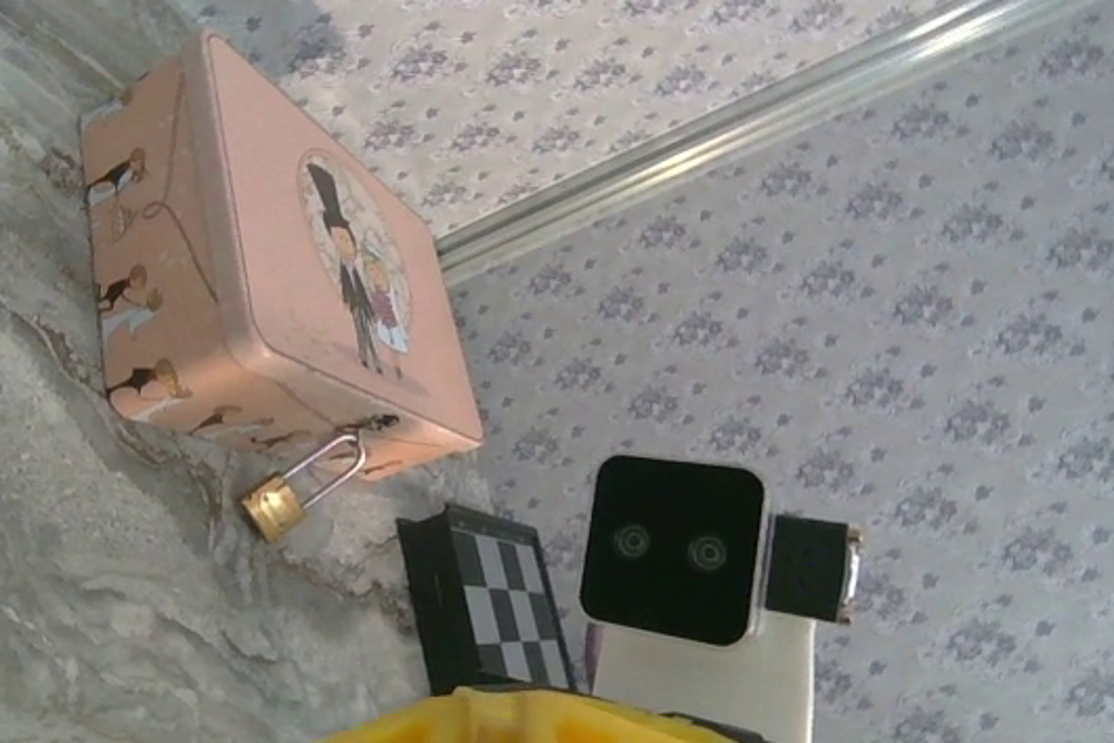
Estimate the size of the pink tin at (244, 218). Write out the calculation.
Real size ≈ 21.2 cm
Edges: (197, 39), (305, 449)
Size in pixels = √((305 − 197)² + (449 − 39)²) = 424 px
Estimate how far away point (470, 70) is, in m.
0.71
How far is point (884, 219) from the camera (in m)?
0.77
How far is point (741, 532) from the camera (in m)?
0.19
